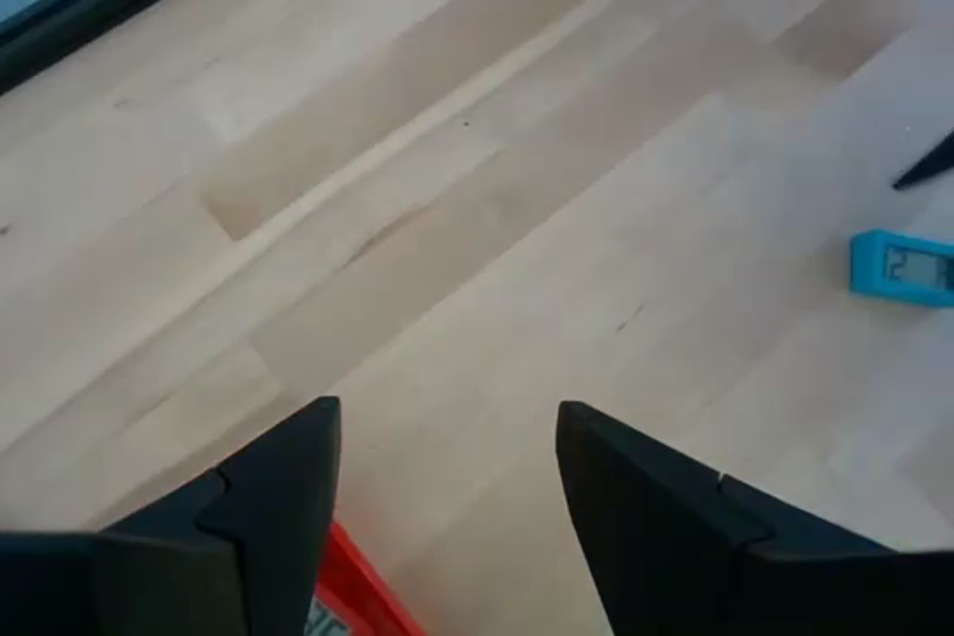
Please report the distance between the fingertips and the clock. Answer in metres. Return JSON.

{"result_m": 0.371}

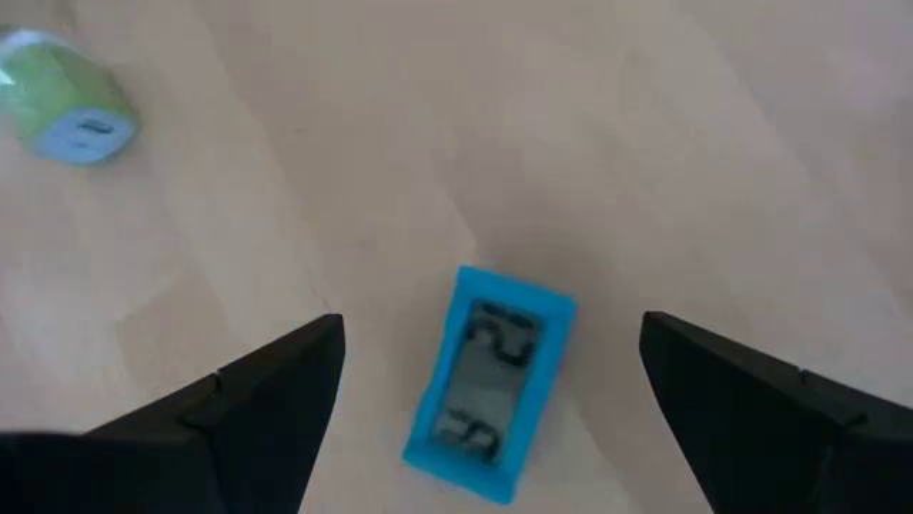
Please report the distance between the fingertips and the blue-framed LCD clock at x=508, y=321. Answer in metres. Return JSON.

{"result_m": 0.025}

